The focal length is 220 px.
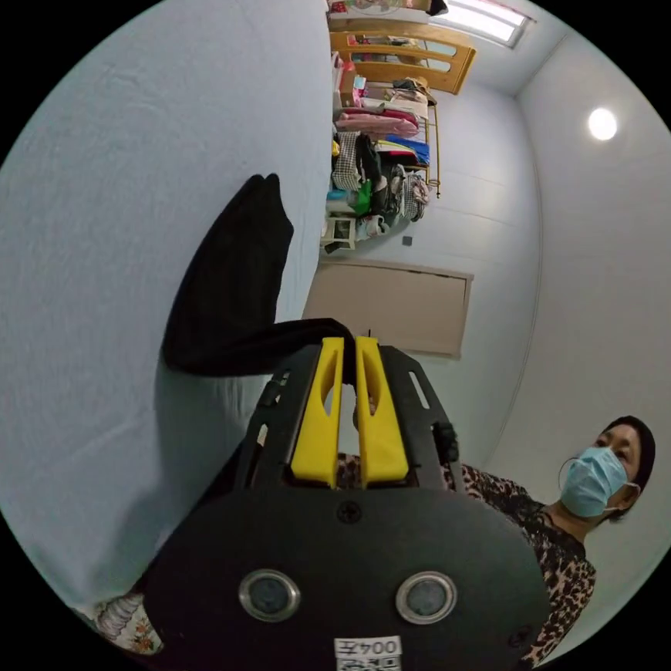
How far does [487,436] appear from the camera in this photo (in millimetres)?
2706

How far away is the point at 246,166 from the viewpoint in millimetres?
280

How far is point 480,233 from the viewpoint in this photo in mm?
2135

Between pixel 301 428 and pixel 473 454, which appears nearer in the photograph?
pixel 301 428

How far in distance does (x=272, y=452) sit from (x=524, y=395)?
3629 mm

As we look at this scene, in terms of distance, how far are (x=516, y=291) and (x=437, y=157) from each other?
6.398ft

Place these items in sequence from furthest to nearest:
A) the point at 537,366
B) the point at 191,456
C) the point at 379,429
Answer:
the point at 537,366 > the point at 191,456 > the point at 379,429

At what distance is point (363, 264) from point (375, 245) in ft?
0.883

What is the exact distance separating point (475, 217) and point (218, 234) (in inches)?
114.74

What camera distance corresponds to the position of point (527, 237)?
197.7 centimetres

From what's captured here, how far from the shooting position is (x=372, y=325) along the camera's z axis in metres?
2.659

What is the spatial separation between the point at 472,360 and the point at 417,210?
6.518 feet

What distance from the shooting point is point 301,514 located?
0.044 metres

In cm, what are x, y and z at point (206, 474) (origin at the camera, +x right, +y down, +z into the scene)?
(-20.7, 21.4, 26.5)

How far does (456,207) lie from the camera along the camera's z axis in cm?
212.1

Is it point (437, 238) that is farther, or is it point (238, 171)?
point (437, 238)

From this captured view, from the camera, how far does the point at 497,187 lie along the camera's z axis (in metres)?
1.906

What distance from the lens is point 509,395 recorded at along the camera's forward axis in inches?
98.56

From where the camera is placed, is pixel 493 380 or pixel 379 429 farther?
pixel 493 380

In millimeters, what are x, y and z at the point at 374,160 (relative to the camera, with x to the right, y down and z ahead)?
(324, -1578, 1573)

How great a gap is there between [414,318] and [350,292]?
0.843 meters

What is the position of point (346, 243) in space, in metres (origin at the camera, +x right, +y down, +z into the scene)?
(0.115, -1.012, 2.279)

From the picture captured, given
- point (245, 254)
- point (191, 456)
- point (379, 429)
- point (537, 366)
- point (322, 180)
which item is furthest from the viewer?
point (537, 366)
